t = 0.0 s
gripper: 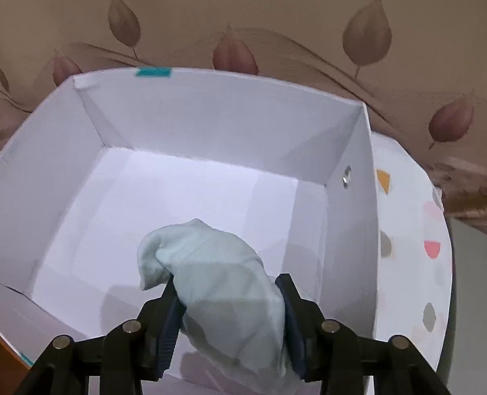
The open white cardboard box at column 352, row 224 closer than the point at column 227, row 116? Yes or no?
Yes.
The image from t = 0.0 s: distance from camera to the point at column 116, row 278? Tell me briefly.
Roughly 196 millimetres.
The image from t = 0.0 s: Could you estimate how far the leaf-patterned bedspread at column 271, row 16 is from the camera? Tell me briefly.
Looks like 210 millimetres.
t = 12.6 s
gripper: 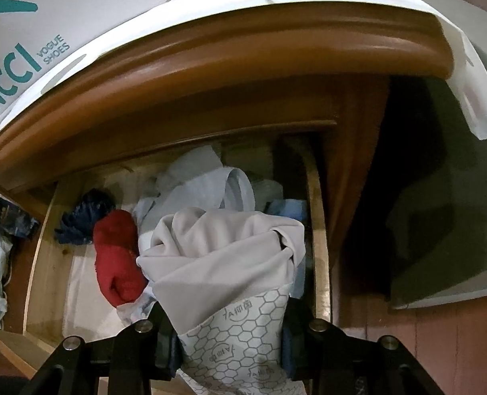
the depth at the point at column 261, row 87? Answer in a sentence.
It's about 116 millimetres away.
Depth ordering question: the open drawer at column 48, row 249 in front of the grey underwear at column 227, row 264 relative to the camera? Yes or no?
No.
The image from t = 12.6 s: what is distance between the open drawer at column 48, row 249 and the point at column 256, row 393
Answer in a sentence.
I get 340 millimetres.
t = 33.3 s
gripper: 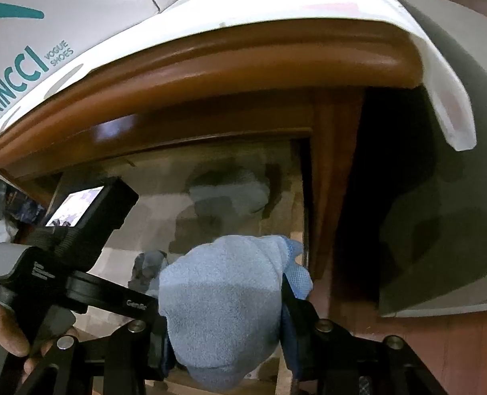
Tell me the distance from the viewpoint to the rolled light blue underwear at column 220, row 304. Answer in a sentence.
I'd estimate 85 millimetres.
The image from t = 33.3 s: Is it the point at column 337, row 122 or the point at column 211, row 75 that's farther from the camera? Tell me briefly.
Looks like the point at column 337, row 122.
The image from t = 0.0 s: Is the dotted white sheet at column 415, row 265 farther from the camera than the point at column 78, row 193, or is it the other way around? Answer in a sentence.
The point at column 78, row 193 sits farther back.
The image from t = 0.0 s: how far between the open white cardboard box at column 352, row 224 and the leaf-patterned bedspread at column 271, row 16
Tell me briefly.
About 220 millimetres, straight-line.
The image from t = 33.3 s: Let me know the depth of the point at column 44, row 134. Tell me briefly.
114 millimetres.
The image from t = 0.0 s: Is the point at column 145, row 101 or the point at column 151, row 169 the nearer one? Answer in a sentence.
The point at column 145, row 101 is nearer the lens.
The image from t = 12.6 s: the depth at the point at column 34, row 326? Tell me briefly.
About 210 millimetres.
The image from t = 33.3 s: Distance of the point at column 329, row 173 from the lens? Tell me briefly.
Close to 178 millimetres.
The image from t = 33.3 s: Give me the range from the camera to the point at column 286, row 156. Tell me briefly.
Close to 313 millimetres.
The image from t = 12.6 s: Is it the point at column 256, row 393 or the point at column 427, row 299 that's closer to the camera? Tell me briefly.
The point at column 256, row 393.
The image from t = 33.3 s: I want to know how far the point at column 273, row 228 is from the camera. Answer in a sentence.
It's about 272 millimetres away.
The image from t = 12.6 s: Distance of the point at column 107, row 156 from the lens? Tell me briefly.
Somewhere near 161 millimetres.
